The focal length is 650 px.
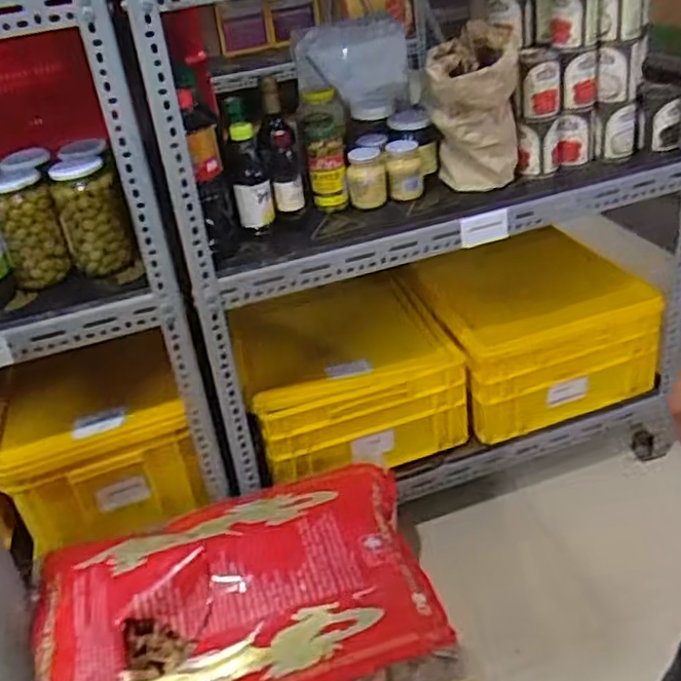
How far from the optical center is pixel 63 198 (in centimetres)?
96.4

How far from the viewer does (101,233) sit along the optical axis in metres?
0.994

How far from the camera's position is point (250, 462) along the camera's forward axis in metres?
1.257

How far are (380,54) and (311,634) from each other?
100.9cm

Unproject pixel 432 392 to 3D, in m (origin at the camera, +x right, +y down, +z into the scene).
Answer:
(0.176, 0.089, 1.313)

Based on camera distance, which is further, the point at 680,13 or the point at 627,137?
the point at 680,13

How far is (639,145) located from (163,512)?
1.135m

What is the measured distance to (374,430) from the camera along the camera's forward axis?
4.348 ft

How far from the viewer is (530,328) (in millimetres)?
1324

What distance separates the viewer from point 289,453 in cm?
129.3

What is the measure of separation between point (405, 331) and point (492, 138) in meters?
0.639

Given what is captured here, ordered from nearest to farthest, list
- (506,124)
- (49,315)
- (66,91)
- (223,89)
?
1. (49,315)
2. (506,124)
3. (66,91)
4. (223,89)

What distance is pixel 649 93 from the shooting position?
1151mm

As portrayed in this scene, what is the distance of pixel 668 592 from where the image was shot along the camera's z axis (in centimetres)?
132.5

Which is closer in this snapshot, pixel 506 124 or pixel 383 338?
pixel 506 124

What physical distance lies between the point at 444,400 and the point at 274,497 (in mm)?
384

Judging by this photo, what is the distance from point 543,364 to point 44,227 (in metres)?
0.955

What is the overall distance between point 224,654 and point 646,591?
78.7cm

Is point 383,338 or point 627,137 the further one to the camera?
point 383,338

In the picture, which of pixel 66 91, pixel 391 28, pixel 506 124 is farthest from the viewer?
pixel 66 91

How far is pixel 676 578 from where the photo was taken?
133.1 centimetres

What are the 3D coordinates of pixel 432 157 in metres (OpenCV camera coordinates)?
(0.170, -0.339, 1.159)

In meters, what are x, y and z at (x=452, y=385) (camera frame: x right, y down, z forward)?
(0.216, 0.076, 1.322)
